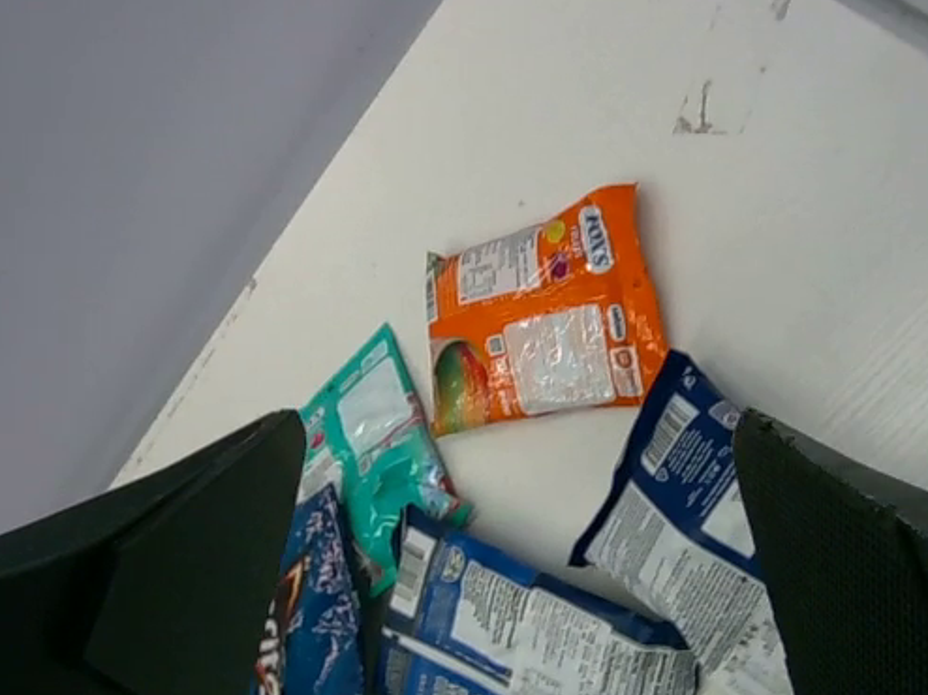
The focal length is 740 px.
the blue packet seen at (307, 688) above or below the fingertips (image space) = below
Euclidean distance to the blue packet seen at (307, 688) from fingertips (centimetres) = 41.8
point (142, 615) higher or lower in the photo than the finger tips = lower
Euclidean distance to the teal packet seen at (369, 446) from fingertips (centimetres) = 39.2
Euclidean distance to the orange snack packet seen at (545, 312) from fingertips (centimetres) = 29.8
